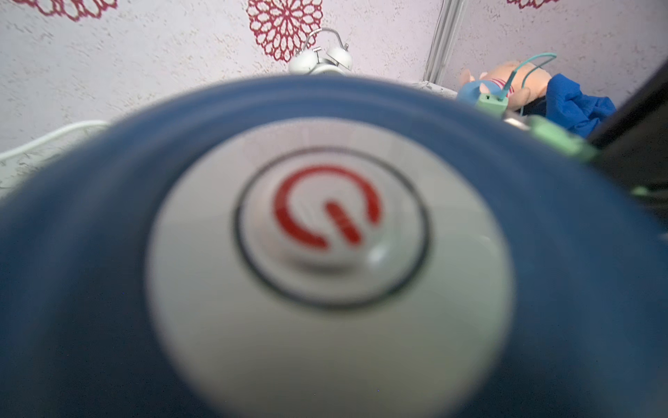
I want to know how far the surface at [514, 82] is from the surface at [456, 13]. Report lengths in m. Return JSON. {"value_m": 0.325}
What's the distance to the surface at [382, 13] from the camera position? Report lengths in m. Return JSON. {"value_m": 0.567}
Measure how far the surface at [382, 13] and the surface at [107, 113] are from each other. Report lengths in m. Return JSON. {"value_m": 0.637}
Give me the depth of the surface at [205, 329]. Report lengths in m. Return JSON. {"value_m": 0.090}
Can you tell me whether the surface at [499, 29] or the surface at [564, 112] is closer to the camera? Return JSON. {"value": "surface at [564, 112]"}
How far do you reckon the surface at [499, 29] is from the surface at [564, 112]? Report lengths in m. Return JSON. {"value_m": 0.341}
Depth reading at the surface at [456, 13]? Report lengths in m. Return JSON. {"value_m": 0.617}
